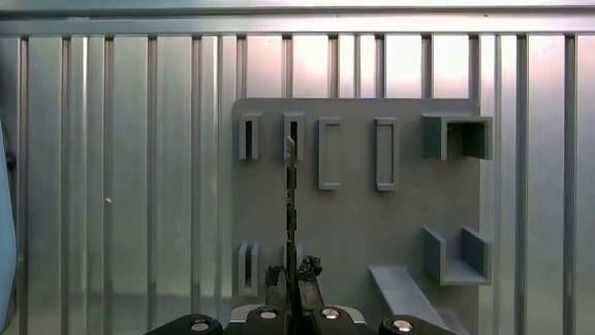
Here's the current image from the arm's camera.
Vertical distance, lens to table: 35.4 cm.
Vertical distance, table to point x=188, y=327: 25.0 cm.
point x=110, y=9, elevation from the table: 0.0 cm.
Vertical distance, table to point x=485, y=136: 4.5 cm.
